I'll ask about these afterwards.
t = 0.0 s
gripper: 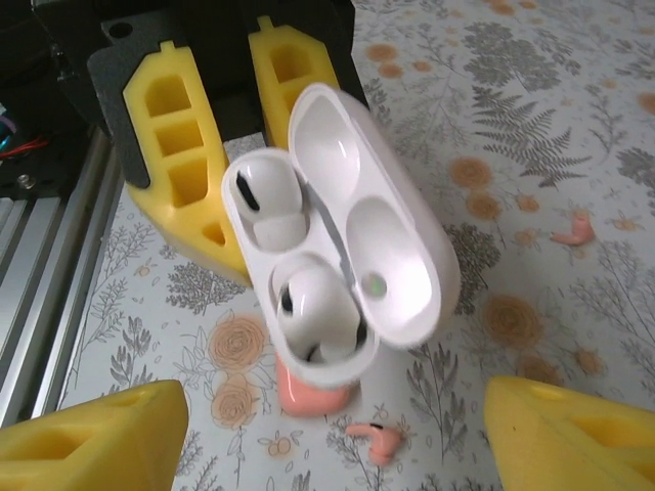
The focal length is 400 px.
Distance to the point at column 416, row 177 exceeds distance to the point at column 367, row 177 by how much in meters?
0.288

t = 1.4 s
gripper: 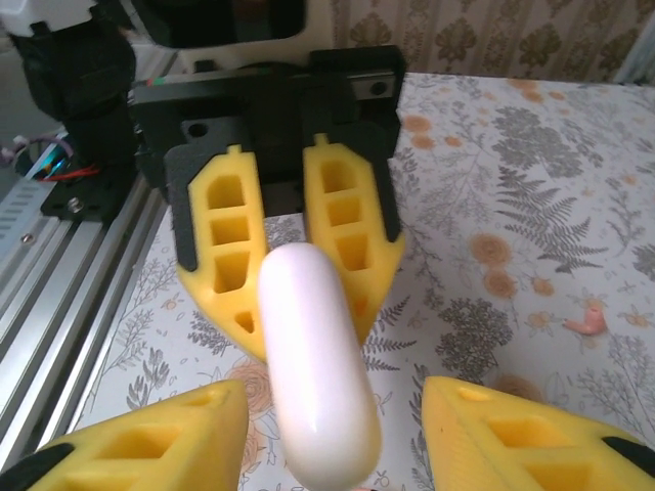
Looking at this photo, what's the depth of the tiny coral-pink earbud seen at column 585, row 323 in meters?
0.326

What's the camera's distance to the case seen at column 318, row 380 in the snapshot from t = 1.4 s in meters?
0.083

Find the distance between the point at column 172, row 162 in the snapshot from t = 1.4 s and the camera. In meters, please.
0.117

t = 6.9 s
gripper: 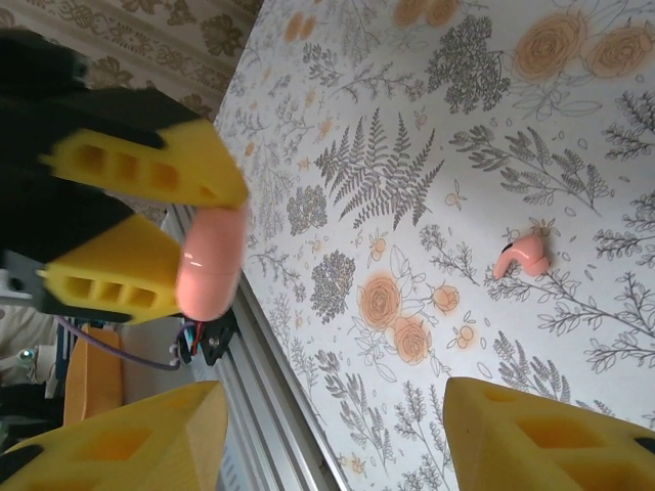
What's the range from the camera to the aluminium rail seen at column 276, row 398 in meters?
0.377

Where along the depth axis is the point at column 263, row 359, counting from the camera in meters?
0.410

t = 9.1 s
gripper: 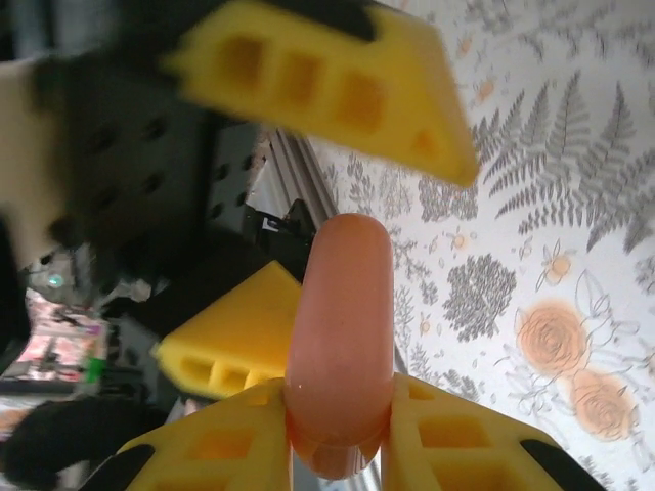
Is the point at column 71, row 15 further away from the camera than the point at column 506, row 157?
no

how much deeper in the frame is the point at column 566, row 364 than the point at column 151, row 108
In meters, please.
0.121

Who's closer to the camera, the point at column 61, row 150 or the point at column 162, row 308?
point at column 61, row 150

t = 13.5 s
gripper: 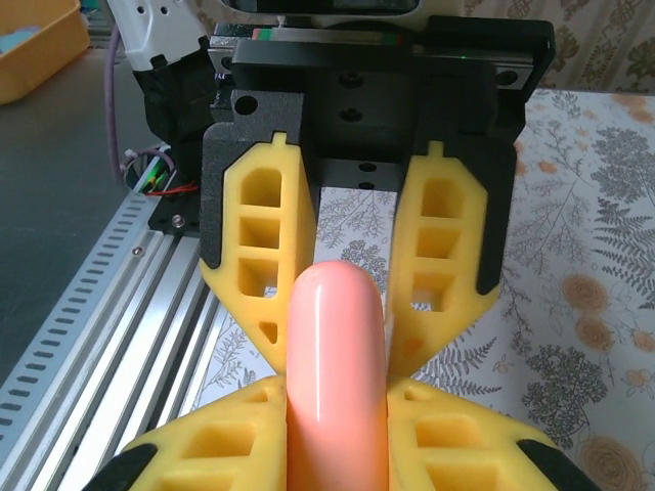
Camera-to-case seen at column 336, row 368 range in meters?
0.077

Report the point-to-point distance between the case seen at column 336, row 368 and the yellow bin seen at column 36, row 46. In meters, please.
0.748

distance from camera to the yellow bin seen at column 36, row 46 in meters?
0.590

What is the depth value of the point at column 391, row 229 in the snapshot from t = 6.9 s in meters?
0.303

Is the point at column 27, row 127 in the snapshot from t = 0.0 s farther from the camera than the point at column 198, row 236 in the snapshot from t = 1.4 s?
yes

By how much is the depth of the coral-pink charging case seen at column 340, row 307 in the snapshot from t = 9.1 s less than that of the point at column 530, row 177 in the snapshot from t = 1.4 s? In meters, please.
0.379

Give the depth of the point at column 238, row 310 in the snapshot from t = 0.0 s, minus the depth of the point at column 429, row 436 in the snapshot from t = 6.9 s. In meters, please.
0.051

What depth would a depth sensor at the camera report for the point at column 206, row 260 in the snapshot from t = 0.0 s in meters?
0.102

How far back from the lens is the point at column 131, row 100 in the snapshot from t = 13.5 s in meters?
0.594

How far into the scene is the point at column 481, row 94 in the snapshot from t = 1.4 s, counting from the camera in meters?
0.582

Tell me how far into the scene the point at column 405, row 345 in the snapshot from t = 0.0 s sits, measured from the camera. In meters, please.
0.072

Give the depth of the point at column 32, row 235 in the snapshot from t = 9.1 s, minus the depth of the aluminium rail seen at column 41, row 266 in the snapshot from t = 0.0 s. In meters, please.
-0.221

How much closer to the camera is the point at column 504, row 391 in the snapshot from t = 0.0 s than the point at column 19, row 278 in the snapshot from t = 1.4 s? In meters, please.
0.257

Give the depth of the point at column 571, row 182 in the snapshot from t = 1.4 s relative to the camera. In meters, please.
0.456

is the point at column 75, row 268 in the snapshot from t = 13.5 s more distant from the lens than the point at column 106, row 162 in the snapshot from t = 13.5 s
no

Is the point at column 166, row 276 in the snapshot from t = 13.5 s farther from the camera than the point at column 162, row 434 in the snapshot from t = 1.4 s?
yes

